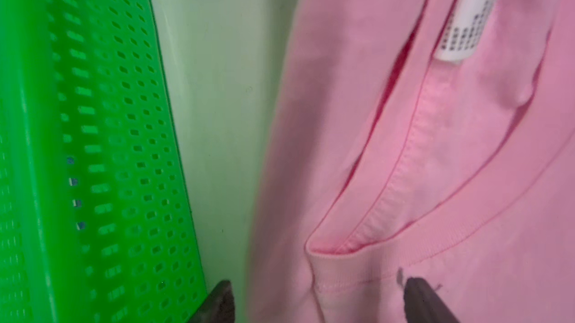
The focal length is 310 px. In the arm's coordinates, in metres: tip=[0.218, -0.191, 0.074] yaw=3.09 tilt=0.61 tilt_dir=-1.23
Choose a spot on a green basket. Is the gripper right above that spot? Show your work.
Green basket: at (15, 87)
Going straight down, the gripper lands at: (352, 242)
Error right in the picture ≈ -0.082 m
Error up in the picture ≈ 0.059 m
Picture right, in the arm's axes = (cos(yaw), sin(yaw)) = (cos(3.09), sin(3.09)) = (-0.999, 0.052)
Picture up, in the arm's axes = (-sin(yaw), cos(yaw)) = (-0.052, -0.999)
Move = error right × picture right + error up × picture up = -0.082 × (-0.999, 0.052) + 0.059 × (-0.052, -0.999) = (0.079, -0.063) m
New position = tip + move = (0.218, -0.191) + (0.079, -0.063) = (0.297, -0.254) m
Distance to move = √(0.079² + (-0.063)²) = 0.101 m
Lined up (within 0.02 m)? 0.101 ≥ 0.02, so no
